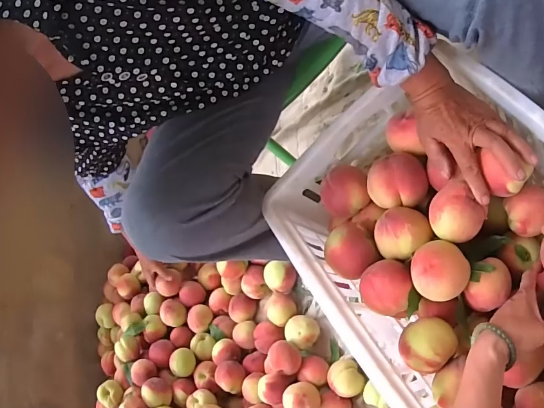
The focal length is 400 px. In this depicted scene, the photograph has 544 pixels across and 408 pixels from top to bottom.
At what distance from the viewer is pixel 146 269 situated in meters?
0.982

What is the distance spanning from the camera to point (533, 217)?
1.383 feet

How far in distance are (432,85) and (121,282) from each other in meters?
0.988

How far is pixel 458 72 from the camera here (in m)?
0.475

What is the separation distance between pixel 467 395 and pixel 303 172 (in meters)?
0.381

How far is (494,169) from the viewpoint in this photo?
1.346 feet

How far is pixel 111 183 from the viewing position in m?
0.784

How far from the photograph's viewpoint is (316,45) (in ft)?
2.088

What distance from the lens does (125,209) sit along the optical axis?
18.46 inches

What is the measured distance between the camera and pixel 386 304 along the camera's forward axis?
459mm

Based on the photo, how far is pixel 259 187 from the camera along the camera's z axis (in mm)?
579

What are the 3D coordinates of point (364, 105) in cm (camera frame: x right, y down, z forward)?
(11.9, -13.7, 52.2)

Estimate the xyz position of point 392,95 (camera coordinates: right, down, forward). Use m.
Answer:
(0.158, -0.155, 0.523)

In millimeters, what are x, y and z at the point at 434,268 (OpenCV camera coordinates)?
(184, 72, 420)
